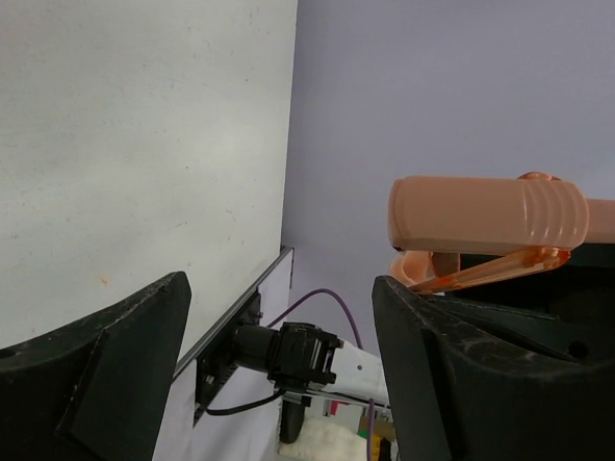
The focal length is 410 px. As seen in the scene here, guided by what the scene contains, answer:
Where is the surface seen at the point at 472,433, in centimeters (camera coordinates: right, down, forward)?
(2.7, 3.3, 6.7)

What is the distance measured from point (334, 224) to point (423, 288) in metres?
0.639

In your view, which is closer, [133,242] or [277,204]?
[133,242]

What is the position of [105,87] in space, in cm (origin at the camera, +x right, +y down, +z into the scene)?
(-13.7, -9.7, 27.2)

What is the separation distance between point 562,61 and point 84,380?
75.4 centimetres

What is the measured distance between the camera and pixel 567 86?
0.636 meters

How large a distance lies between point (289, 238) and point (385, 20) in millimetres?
423

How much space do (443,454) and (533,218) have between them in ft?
0.204

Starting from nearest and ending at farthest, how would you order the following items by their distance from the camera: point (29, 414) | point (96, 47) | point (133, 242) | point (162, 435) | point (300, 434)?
1. point (29, 414)
2. point (96, 47)
3. point (133, 242)
4. point (162, 435)
5. point (300, 434)

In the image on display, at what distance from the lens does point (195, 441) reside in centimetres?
52.3

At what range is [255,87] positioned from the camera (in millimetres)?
525

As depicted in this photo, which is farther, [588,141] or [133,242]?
[588,141]

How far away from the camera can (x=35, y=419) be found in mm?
62

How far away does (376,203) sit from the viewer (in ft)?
2.500

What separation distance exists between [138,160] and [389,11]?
1.722 ft

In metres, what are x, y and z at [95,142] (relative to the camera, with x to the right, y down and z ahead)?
(-0.144, -0.060, 0.272)

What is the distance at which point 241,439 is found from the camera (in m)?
0.736

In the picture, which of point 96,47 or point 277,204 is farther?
point 277,204

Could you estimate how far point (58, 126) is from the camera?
24.0cm

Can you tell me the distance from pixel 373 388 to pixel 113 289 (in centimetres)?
34.9

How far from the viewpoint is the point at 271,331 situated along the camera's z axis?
1.874ft

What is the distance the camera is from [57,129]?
24.0 centimetres

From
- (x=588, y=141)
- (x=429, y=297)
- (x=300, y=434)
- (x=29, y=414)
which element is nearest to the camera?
(x=29, y=414)
